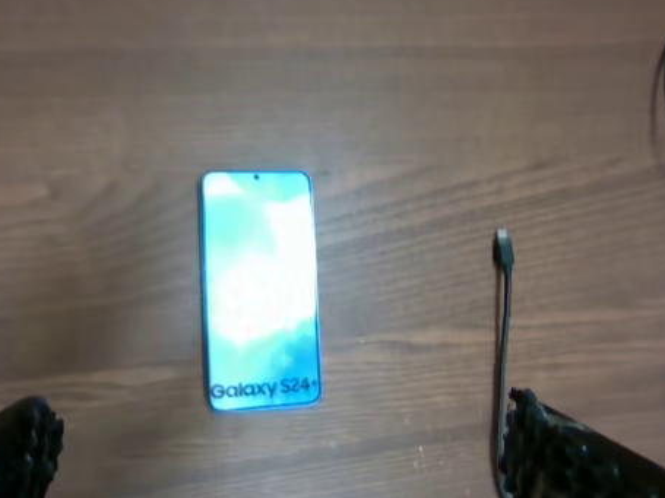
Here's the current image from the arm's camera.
**How much distance lies between the charger at pixel [503, 253] and the phone at pixel [260, 288], point to point?**
185 mm

**I'd like the distance from the camera to the phone at pixel [260, 288].**
312 mm

**For this image, determine the depth of the charger at pixel [503, 253].**
369 mm

**The spot at pixel [119, 224] and the spot at pixel [219, 140]: distance?**
88 mm

**I'd like the distance from the camera to the spot at pixel [559, 67].**
407 mm

**camera to the spot at pixel [472, 449] distance pls**
355 mm

**Tell me if the spot at pixel [219, 140] is beyond 700 mm from the camera.**
No

**The spot at pixel [189, 56] nearer to the lens than the spot at pixel [44, 357]?**
No

